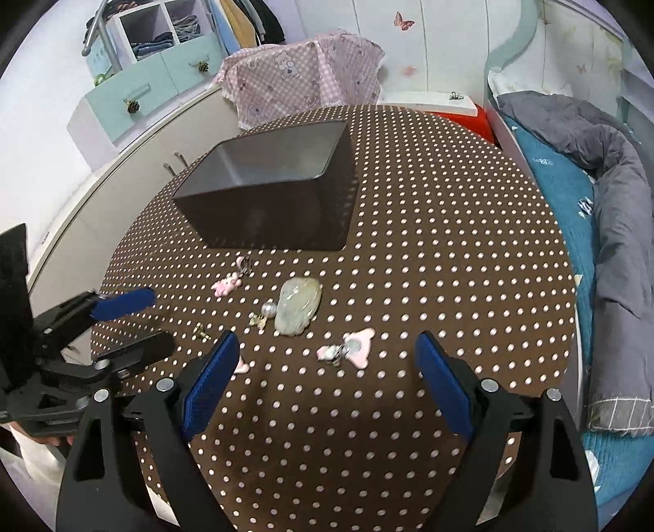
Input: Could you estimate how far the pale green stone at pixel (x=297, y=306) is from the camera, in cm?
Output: ~16.5 cm
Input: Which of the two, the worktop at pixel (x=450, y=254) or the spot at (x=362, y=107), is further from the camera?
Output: the spot at (x=362, y=107)
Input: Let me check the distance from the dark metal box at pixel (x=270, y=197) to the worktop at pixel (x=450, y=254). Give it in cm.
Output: ~13.5 cm
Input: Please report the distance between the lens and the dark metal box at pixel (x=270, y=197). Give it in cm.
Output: ~16.3 cm
